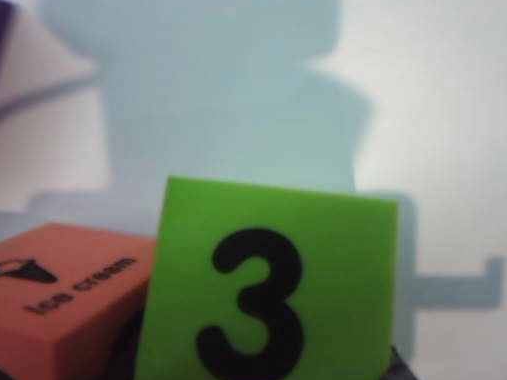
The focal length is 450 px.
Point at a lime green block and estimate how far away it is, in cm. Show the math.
Location: (270, 302)
Edge pixels: (149, 291), (391, 316)
Apparent size = sqrt((391 - 149)**2 + (316 - 291)**2) = 243 px
Actual size ~ 4.7 cm
Depth = focal length * actual size / apparent size = 450 * 4.7 / 243 = 8.7 cm
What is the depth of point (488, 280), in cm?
15.1
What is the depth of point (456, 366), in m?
0.16
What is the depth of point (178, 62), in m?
0.13
